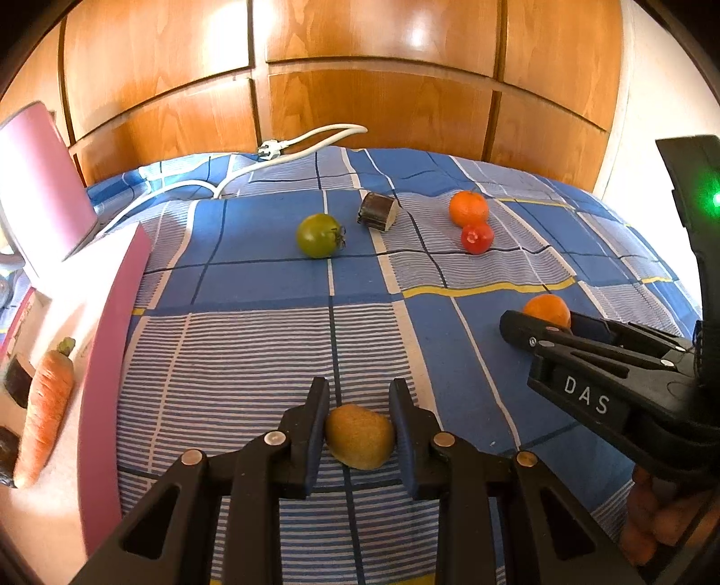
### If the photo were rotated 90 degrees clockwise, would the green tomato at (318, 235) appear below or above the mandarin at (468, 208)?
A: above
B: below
A: above

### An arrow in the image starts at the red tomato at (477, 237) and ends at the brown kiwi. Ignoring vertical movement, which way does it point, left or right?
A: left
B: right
A: left

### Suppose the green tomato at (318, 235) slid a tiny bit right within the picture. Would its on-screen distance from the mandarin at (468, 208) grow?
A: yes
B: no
B: no

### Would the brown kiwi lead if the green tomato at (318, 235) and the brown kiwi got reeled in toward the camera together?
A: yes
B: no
A: yes

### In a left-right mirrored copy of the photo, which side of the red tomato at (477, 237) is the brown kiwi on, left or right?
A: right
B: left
A: right

